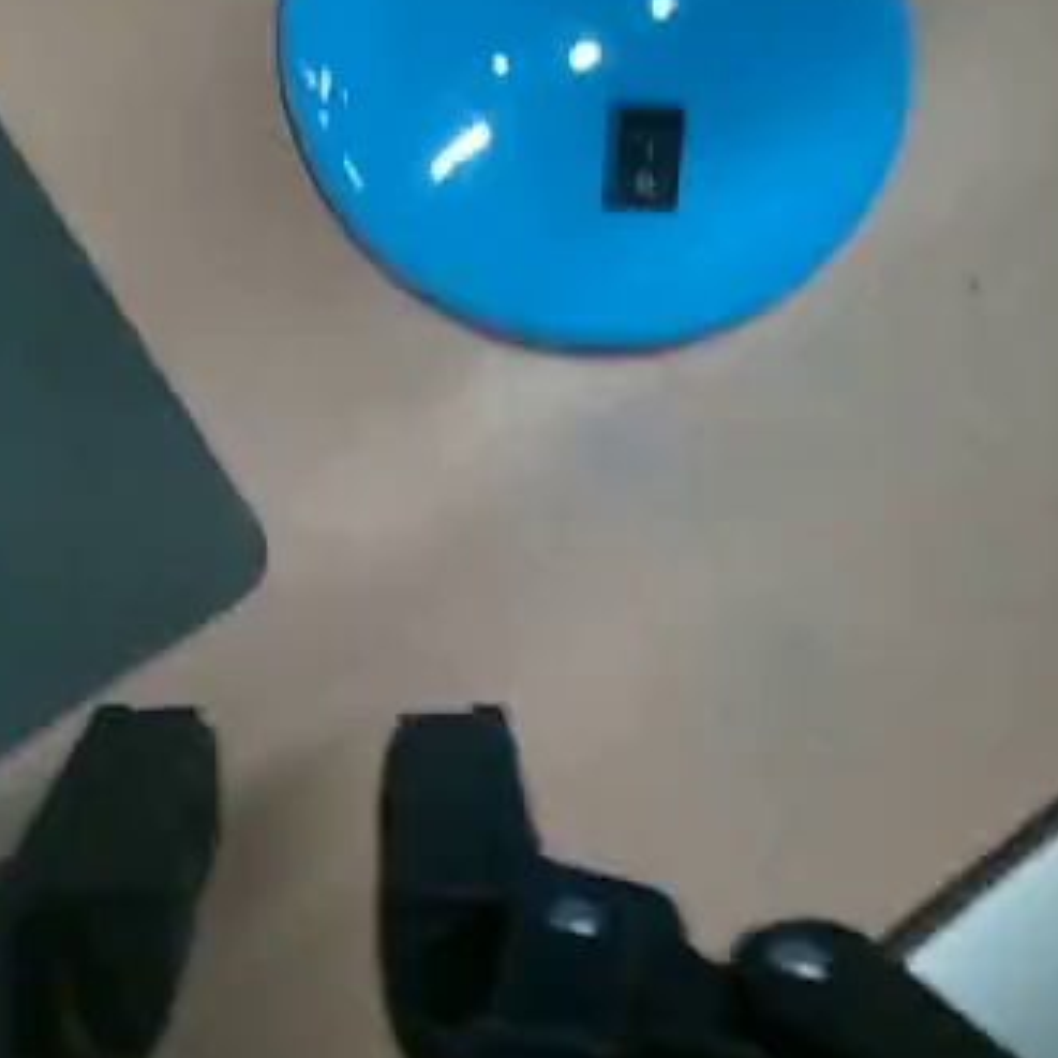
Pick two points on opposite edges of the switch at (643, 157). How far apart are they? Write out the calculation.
Real size ≈ 2.0 cm
Endpoints: (639, 209), (648, 103)
Size in the image = √((648 − 639)² + (209 − 103)²) = 106 px
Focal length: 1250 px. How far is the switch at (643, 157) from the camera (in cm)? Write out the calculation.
Distance = focal length × real size / size in the image = 1250 × 2.0 / 106 = 23.6 cm
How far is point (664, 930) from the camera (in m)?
0.099
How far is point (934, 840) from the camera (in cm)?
25.9
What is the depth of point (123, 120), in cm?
26.7
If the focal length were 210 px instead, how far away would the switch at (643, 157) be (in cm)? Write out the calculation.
Distance = focal length × real size / size in the image = 210 × 2.0 / 106 = 4.0 cm
